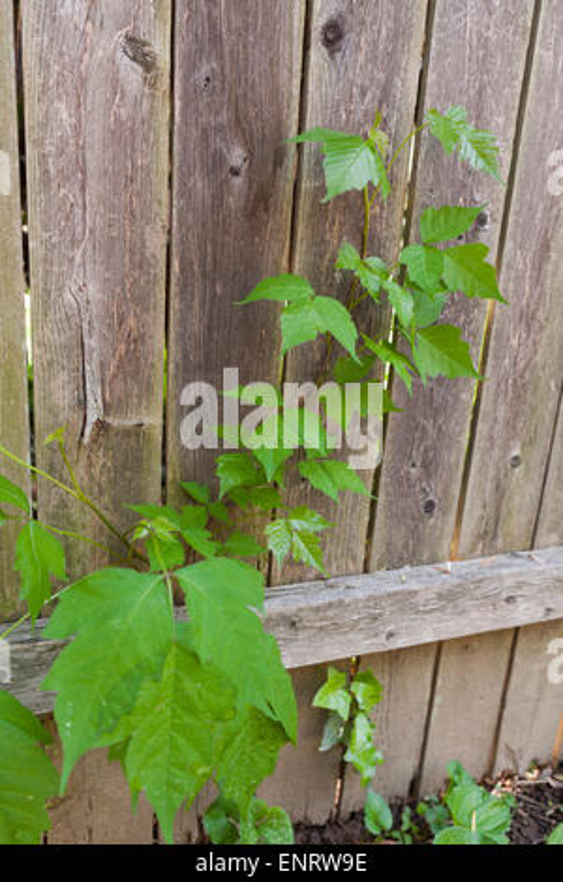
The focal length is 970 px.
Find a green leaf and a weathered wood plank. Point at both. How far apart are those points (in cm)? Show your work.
Green leaf: pixel (106, 653), depth ≈ 71.6 cm
Weathered wood plank: pixel (387, 717), depth ≈ 134.2 cm
Difference in the image plane ≈ 35.5 cm
Depth difference = 134.2 - 71.6 = 62.6 cm
Total distance = √(difference in the image plane² + depth difference²) = √(35.5² + 62.6²) = 72.0 cm
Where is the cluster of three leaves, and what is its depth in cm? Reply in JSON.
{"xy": [171, 682], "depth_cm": 72.5}
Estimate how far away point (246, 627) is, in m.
0.750
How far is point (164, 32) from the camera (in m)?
0.905
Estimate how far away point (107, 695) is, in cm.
70.9
